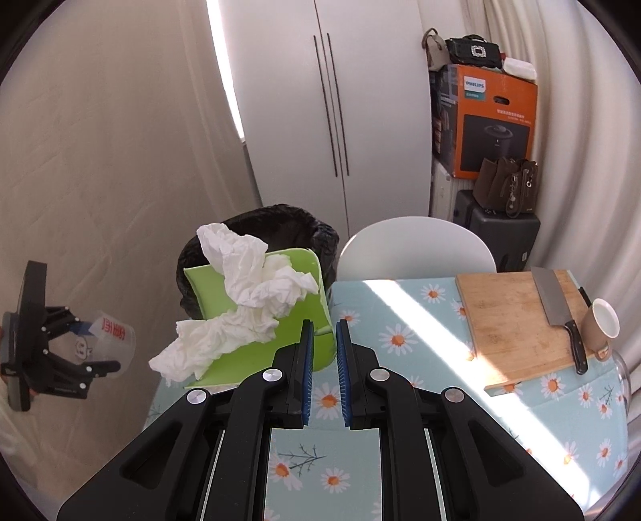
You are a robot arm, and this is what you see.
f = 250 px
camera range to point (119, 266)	0.49 meters
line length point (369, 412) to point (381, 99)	1.28 meters
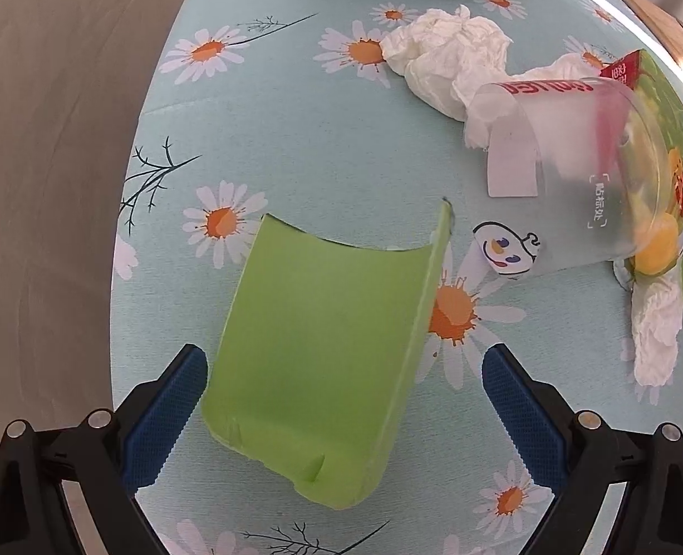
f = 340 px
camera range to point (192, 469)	0.12 meters
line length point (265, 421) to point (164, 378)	0.05 meters
